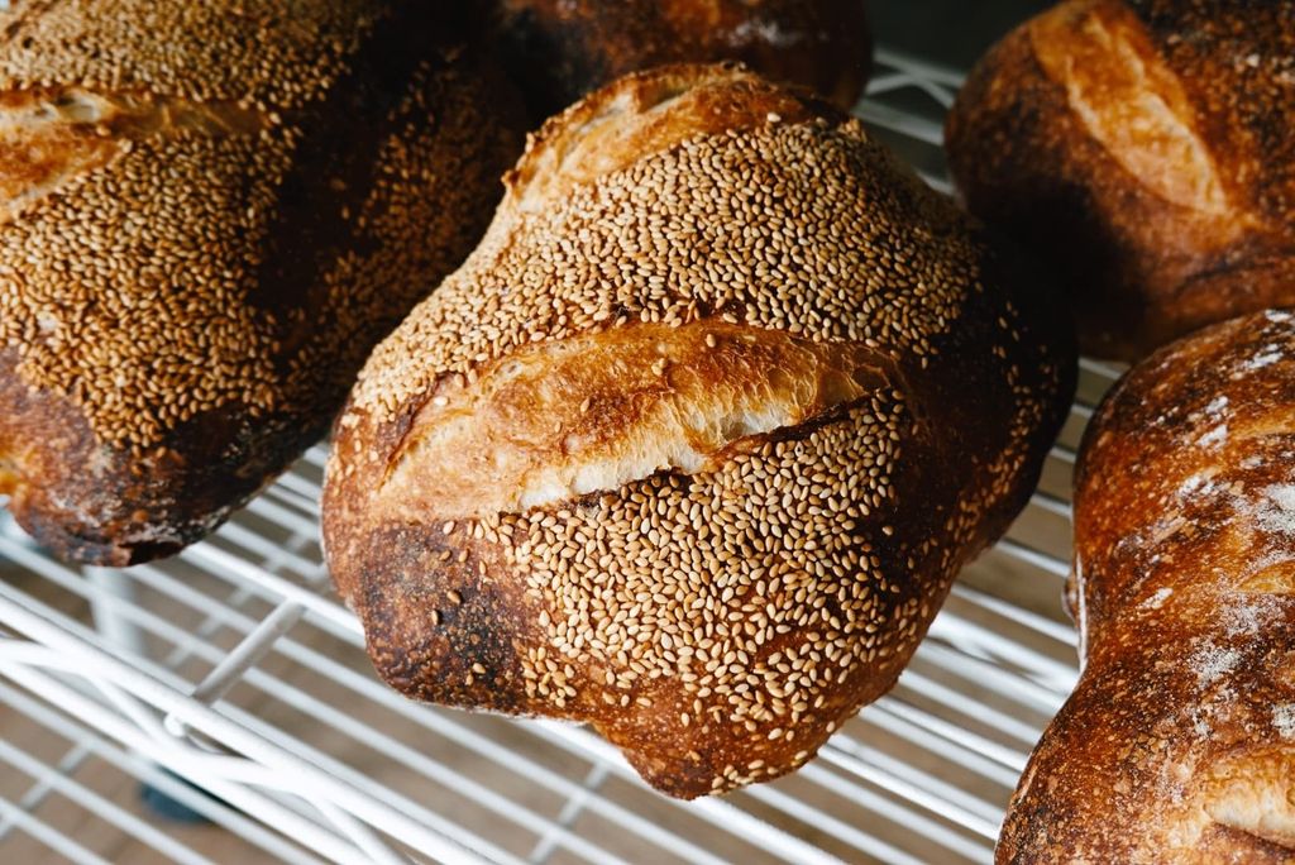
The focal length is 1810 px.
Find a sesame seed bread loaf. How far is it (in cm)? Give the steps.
Pixel: (692, 434)
Edges: (391, 683), (956, 211)
Size in the image = √((956 − 391)² + (683 − 211)²) = 736 px
True size ≈ 18.0 cm
Depth = focal length × true size / size in the image = 1810 × 18.0 / 736 = 44.3 cm
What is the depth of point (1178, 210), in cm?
51.0
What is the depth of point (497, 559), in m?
0.435
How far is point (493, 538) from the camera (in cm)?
43.5
